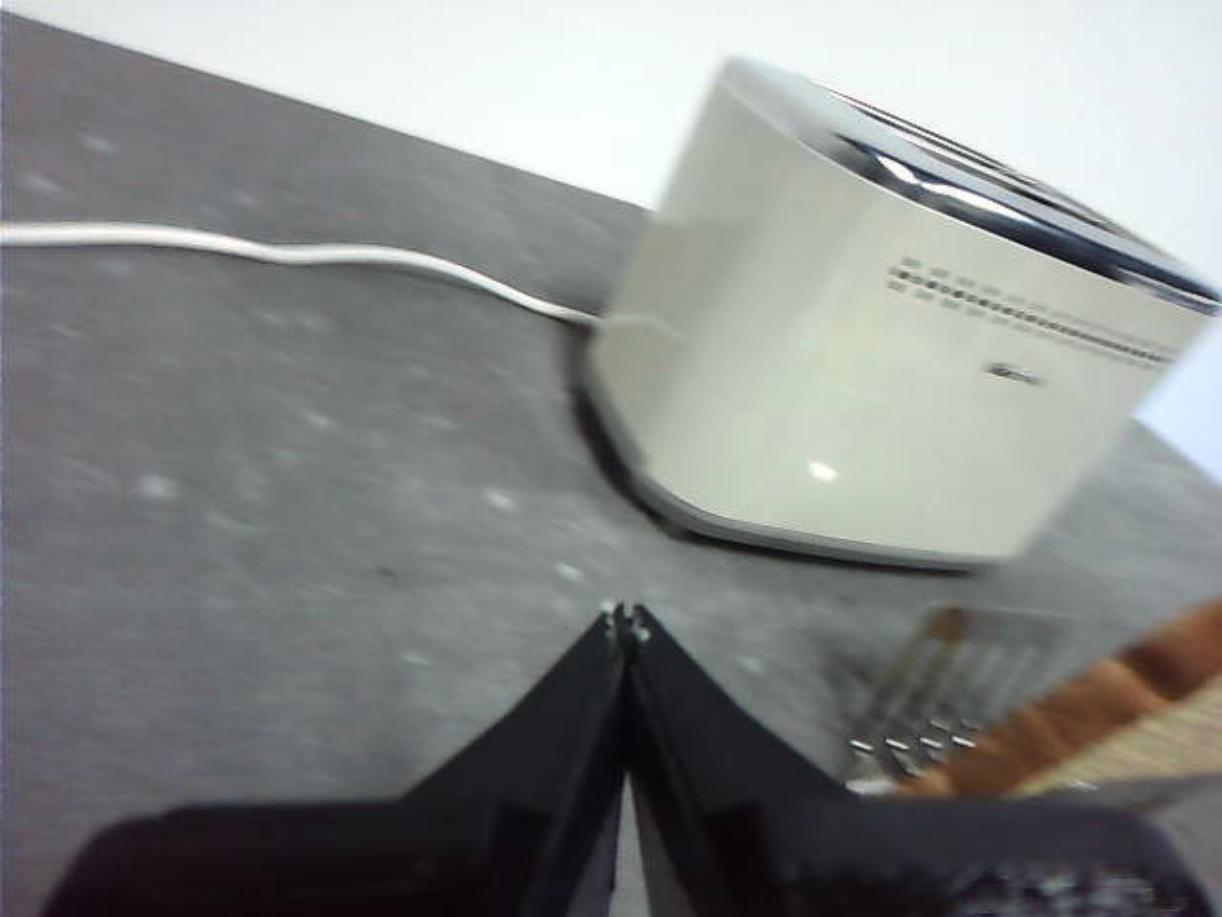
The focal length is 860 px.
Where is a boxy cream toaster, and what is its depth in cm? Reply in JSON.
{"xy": [871, 344], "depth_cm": 33.0}
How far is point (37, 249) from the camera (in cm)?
37.0
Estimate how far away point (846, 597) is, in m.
0.407
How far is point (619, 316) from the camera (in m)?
0.414
